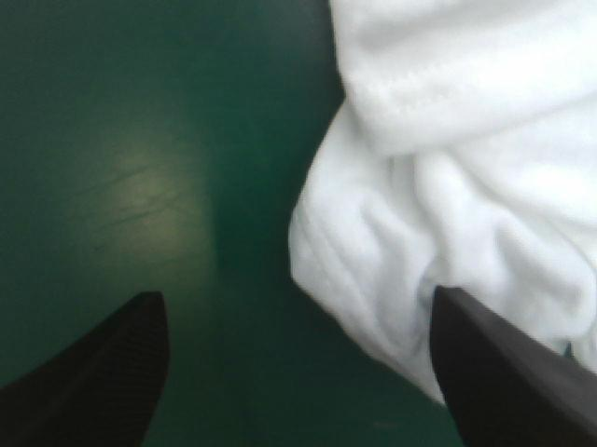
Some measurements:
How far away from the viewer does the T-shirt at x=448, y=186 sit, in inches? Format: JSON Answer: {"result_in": 4.5}
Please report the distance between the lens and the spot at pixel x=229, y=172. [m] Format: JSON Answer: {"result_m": 0.134}
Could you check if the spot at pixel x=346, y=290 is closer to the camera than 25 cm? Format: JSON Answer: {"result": true}
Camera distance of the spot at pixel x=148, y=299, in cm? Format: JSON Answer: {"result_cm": 11.0}
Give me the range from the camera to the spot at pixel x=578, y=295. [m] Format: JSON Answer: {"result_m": 0.110}
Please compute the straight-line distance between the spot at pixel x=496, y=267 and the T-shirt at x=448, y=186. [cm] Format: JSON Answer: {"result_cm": 2.4}
